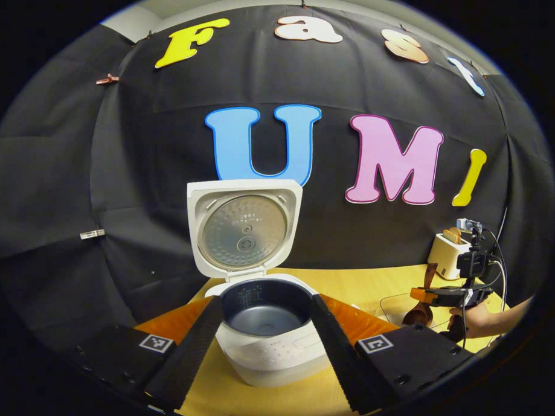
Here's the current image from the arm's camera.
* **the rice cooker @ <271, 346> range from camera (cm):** 18.8
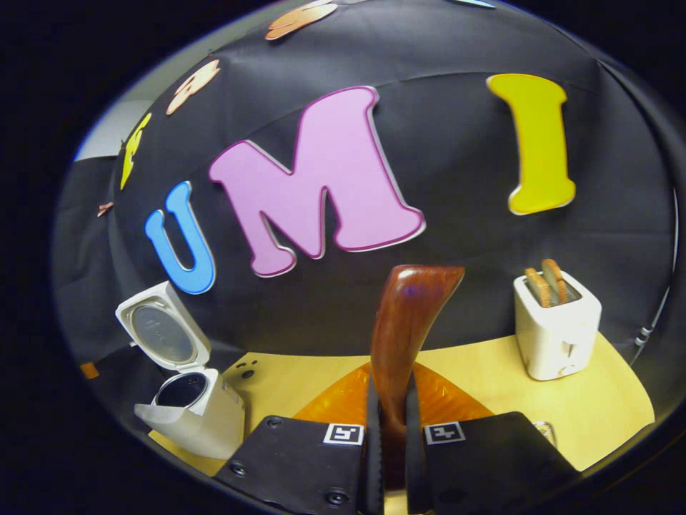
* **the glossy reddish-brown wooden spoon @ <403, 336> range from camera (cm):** 8.3
